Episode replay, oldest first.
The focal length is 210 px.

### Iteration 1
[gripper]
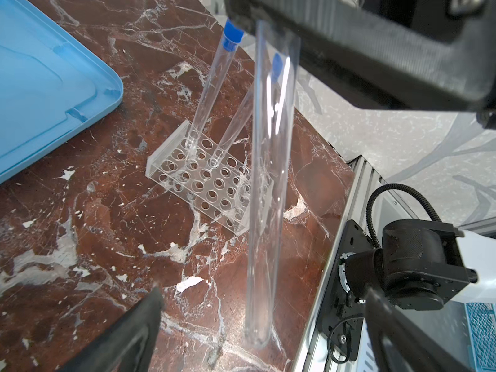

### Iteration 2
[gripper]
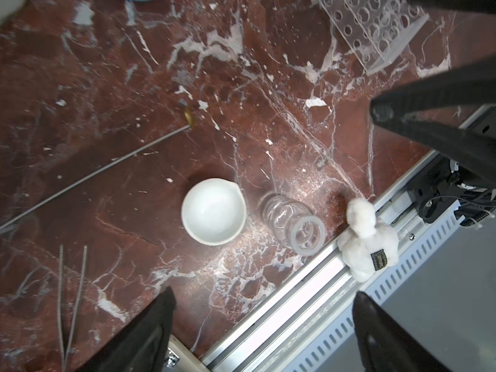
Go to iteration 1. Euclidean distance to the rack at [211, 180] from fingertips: 8.4in

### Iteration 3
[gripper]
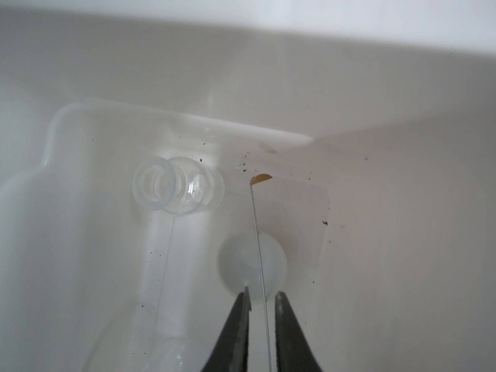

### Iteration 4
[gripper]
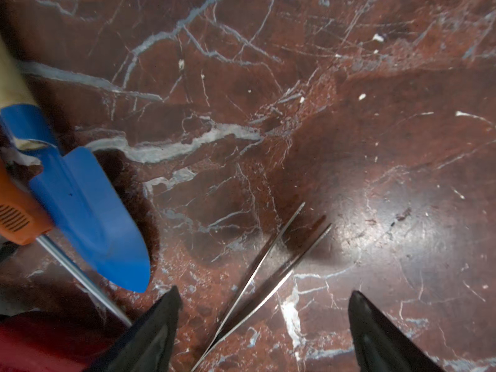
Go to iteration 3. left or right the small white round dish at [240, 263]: Left
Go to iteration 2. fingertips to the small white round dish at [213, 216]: 5.7in
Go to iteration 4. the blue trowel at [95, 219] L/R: Left
